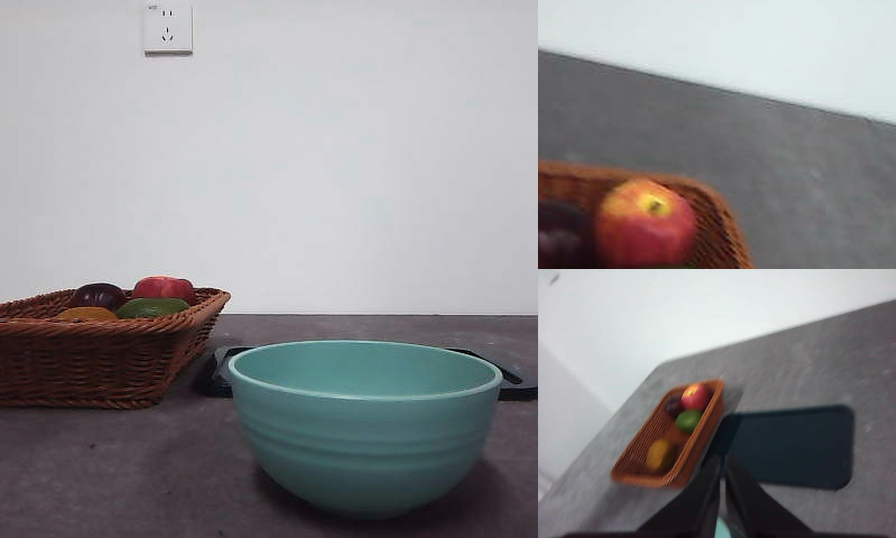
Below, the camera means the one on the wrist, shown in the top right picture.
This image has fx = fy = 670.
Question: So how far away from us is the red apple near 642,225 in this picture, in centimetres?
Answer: Looks like 45.7 cm.

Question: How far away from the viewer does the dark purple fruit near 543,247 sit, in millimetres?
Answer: 426 mm.

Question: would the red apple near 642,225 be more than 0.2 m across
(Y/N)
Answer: N

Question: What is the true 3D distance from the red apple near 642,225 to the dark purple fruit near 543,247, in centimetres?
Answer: ~6.4 cm

